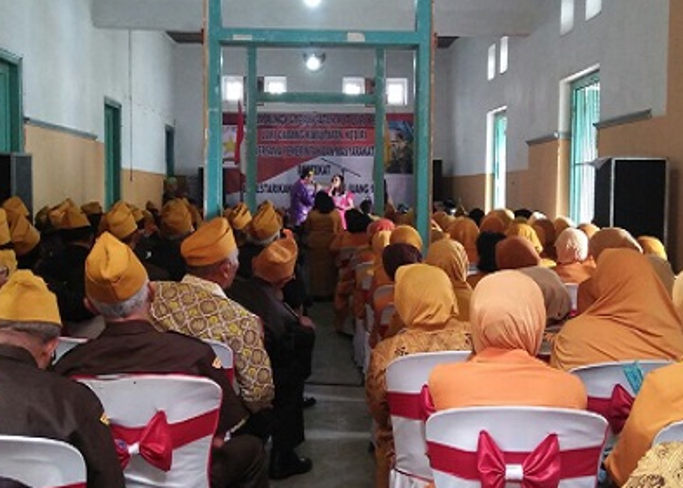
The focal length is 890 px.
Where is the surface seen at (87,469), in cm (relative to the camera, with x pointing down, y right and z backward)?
(51, -57, -201)

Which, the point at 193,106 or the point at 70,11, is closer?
the point at 70,11

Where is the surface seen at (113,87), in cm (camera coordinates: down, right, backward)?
(-210, -306, -1189)

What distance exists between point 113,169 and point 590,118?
6379 mm

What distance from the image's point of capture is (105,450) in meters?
2.05

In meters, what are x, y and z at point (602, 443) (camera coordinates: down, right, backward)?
(0.48, 0.63, -2.17)

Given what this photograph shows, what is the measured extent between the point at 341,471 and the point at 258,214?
7.56 feet

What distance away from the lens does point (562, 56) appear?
392 inches

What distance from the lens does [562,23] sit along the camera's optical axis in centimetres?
994

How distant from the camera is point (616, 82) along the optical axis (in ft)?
27.0

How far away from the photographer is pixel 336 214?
9.11 meters

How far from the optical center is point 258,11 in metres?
10.2

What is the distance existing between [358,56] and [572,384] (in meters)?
14.6

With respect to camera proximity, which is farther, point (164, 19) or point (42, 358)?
point (164, 19)

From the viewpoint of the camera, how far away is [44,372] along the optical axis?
6.76 feet

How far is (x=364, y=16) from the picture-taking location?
402 inches

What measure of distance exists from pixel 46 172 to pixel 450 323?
21.1 ft

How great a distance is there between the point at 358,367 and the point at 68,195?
454 centimetres

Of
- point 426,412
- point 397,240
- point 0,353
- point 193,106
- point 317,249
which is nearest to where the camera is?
point 0,353

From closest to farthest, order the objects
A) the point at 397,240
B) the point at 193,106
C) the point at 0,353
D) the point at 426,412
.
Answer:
the point at 0,353 < the point at 426,412 < the point at 397,240 < the point at 193,106

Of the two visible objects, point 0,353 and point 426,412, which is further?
point 426,412

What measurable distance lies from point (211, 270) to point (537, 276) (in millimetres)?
1377

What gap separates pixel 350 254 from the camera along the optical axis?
7593mm
